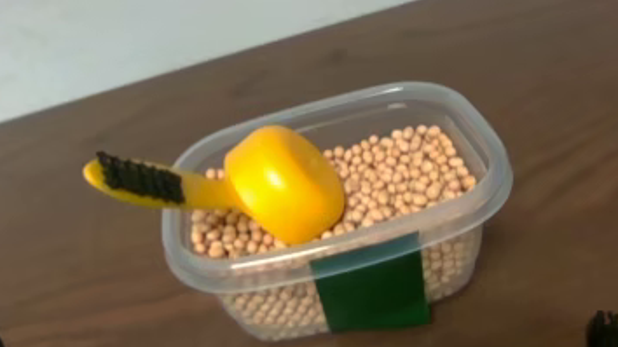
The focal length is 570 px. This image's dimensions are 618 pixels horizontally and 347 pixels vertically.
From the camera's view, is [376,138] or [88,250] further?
[88,250]

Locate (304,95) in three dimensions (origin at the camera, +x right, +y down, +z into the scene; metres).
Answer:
(-0.004, -0.067, 0.489)

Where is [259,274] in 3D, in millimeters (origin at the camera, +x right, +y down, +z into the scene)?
(-21, 41, 230)

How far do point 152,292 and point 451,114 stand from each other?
198 mm

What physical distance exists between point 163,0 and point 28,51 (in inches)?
5.66

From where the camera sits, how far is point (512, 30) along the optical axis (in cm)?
50.1

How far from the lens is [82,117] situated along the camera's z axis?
55.2 cm

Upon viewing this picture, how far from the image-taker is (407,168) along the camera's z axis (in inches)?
11.75

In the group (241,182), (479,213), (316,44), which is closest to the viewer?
(479,213)

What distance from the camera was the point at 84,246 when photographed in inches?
15.08

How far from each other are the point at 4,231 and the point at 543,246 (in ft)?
1.23

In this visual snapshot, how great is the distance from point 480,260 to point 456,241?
0.06 metres

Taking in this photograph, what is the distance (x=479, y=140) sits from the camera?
10.31 inches

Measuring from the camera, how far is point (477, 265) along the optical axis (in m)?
0.30

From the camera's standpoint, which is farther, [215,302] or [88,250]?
[88,250]

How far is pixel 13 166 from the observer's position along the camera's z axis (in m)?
0.50

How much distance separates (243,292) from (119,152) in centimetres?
29.0

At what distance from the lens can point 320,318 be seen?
262mm

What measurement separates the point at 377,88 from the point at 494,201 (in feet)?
0.35

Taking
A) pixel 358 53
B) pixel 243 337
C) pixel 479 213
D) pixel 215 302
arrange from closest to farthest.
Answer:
pixel 479 213 < pixel 243 337 < pixel 215 302 < pixel 358 53

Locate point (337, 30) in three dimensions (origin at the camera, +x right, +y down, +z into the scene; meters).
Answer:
(0.029, -0.146, 0.585)

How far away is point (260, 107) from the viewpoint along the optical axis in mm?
489

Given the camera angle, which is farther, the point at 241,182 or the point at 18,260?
the point at 18,260
